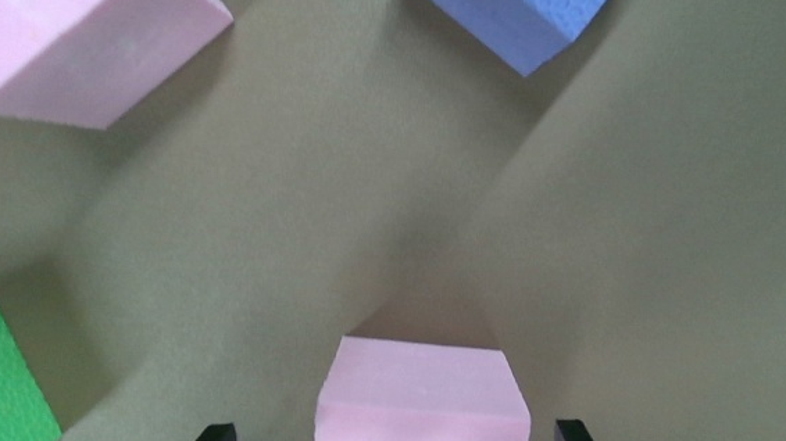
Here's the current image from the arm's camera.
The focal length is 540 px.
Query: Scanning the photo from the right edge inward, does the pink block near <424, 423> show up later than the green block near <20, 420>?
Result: No
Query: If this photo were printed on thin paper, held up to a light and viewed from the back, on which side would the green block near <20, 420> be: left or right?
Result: Right
